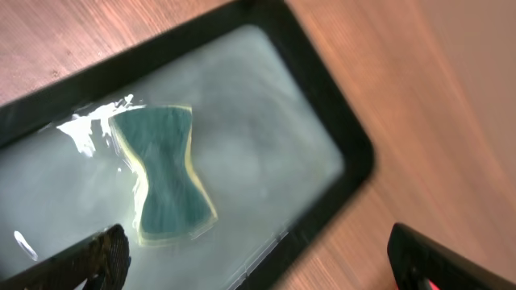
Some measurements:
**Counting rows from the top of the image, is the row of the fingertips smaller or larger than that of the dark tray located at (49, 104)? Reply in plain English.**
The row number is larger for the fingertips.

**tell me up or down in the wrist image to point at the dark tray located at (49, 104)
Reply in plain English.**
It's up.

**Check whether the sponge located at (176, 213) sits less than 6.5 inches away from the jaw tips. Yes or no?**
yes

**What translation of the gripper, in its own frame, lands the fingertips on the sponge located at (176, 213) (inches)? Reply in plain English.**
Move the gripper 2.1 inches to the left, 1.6 inches down and 2.4 inches forward.

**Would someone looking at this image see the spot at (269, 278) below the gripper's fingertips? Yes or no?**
Yes.

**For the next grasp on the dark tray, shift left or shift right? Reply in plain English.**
Left, as far as I can tell.

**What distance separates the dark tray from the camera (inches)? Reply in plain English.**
I'd say 6.2 inches.

